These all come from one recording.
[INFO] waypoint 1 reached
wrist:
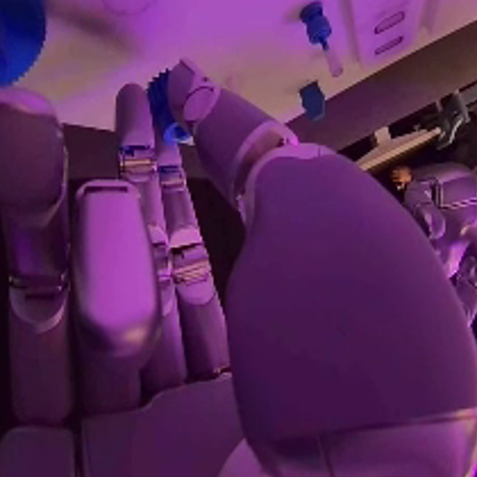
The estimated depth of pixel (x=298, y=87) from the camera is 0.244 m.
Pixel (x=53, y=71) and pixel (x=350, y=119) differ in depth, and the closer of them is pixel (x=53, y=71).
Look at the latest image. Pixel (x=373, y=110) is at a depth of 0.418 m.
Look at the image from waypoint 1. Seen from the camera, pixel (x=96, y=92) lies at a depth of 0.143 m.
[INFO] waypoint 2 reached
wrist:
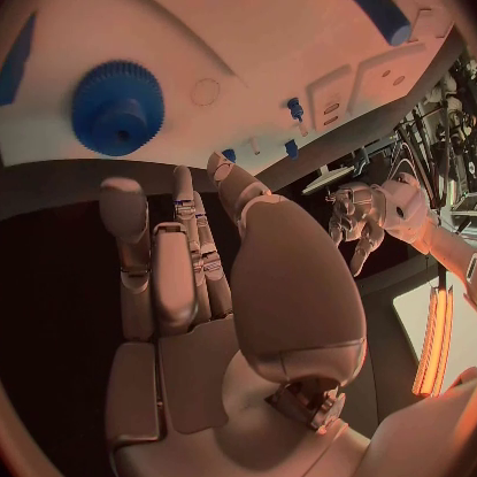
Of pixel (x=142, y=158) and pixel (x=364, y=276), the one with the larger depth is pixel (x=364, y=276).
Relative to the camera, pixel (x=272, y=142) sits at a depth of 0.219 m.
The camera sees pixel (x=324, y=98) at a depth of 0.129 m.
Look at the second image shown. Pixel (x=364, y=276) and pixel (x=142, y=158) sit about 3.530 m from each other.
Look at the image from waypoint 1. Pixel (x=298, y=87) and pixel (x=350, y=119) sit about 0.219 m from each other.
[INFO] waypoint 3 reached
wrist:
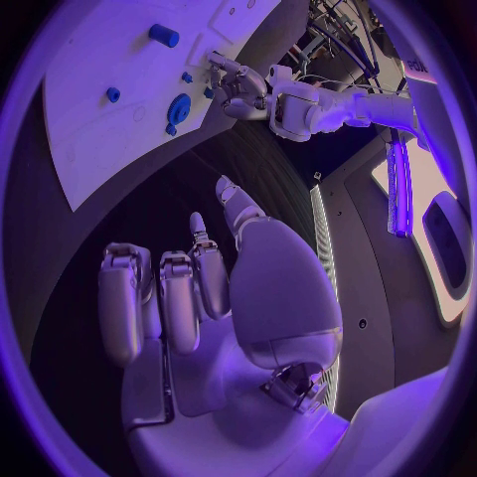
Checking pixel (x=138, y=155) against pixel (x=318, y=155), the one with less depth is pixel (x=138, y=155).
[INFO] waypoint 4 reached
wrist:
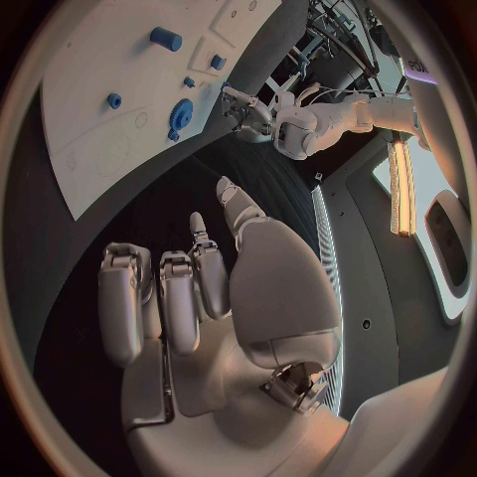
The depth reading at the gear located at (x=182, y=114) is 0.211 m.
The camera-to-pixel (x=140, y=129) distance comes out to 0.160 m.
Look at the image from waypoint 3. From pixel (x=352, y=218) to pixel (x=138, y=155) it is 2.314 m.
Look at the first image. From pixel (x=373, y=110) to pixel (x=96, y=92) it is 0.404 m.
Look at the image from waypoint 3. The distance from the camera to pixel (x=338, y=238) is 1.570 m.
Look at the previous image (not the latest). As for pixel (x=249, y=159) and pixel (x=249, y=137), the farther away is pixel (x=249, y=137).
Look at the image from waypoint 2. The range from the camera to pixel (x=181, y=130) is 0.120 m.
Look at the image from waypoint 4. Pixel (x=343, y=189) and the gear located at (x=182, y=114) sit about 2.747 m from each other.
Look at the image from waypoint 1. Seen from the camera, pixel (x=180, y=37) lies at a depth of 0.131 m.
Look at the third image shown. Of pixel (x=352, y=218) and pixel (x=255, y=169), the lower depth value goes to pixel (x=255, y=169).
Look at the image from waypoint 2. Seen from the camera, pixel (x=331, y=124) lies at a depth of 0.203 m.
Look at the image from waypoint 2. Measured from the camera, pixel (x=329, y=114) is 0.164 m away.
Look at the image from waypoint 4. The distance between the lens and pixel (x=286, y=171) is 2.053 m.
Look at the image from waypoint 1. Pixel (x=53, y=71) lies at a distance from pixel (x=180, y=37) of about 0.061 m.
